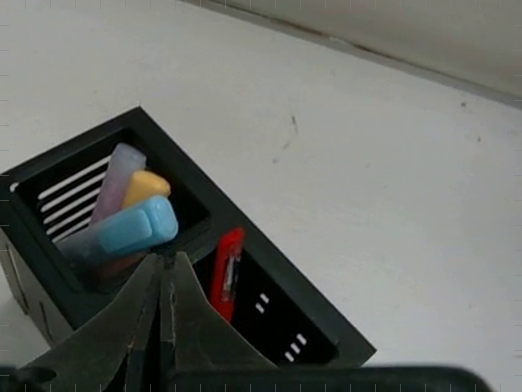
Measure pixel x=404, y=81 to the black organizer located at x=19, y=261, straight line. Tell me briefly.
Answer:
Around 43.4 cm, point to point.
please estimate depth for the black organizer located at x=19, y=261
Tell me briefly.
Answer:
It's roughly 27.7 cm from the lens.
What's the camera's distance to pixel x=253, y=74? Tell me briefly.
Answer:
Close to 55.6 cm.
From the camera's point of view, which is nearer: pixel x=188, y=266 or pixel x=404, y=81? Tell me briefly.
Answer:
Pixel x=188, y=266 is nearer the lens.
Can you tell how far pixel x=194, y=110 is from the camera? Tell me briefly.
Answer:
Its depth is about 51.4 cm.
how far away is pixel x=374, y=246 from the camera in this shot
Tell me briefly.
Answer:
Approximately 46.6 cm.
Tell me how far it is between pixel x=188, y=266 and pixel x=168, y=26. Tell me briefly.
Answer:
approx 49.1 cm
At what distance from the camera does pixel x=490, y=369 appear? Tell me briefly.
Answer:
Around 42.4 cm.
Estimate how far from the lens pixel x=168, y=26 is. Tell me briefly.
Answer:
Roughly 57.6 cm.
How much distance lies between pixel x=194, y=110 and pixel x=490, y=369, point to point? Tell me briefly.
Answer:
roughly 31.1 cm
